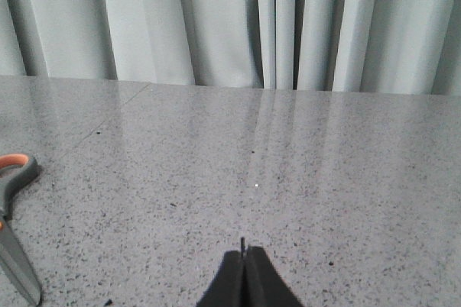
If we only count the gripper's forward direction, how far is the scissors near <17, 269> from the fingertips? Answer in meters. Reply in plain English.
Estimated 0.088 metres.
does the gripper need to shift left to line up with the scissors near <17, 269>
(yes/no)
yes
